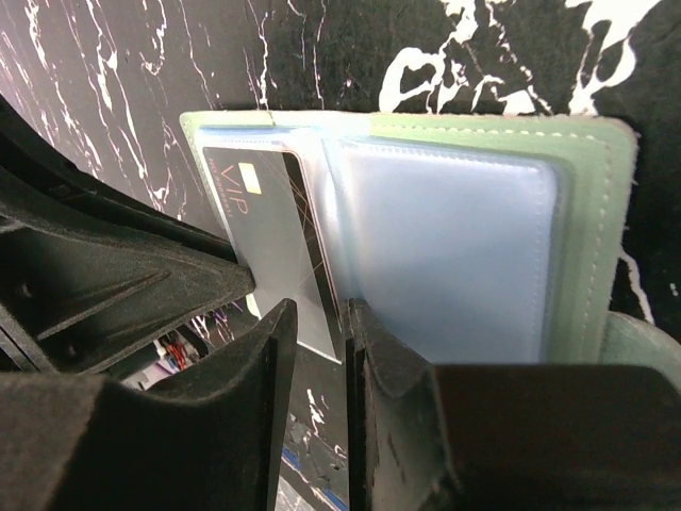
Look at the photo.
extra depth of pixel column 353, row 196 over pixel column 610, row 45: 0.047 meters.
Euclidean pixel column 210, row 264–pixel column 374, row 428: 0.120 meters.
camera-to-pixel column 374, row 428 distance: 0.068 meters.
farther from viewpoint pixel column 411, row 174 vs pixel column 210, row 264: Pixel column 210, row 264.
